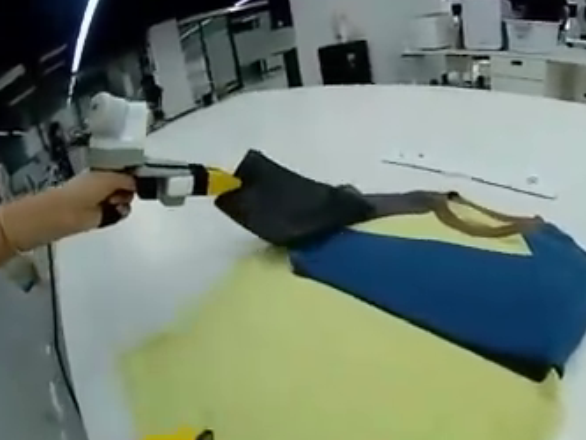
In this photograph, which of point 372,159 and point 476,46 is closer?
point 372,159

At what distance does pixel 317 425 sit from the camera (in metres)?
0.23

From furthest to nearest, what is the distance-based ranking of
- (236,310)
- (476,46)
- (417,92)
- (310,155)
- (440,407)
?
(476,46) > (417,92) > (310,155) > (236,310) > (440,407)

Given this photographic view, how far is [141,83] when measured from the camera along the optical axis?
17.274ft

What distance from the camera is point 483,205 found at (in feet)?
1.37

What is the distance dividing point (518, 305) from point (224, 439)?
26.0 centimetres

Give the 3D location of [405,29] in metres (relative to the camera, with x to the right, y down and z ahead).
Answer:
(0.826, -1.665, 2.794)

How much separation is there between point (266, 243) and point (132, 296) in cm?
20.4

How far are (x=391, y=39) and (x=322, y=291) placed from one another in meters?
2.98

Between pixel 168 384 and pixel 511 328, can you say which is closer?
pixel 511 328

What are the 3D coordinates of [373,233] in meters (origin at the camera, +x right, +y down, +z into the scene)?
(0.090, 0.015, 0.406)

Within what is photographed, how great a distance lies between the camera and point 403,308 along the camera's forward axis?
296mm

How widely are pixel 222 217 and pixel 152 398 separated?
331 mm

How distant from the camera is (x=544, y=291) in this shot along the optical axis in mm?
257

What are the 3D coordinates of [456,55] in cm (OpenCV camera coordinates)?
(104.8, -120.0, 225.6)

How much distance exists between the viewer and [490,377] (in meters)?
0.21

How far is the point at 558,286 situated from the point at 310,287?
235mm

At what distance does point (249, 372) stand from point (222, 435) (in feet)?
0.20

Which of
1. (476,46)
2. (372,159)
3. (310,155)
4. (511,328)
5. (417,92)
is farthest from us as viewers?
(476,46)

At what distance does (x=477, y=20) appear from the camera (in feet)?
6.55

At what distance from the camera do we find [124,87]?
5.17m

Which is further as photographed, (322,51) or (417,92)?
(322,51)

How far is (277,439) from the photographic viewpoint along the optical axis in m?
0.23
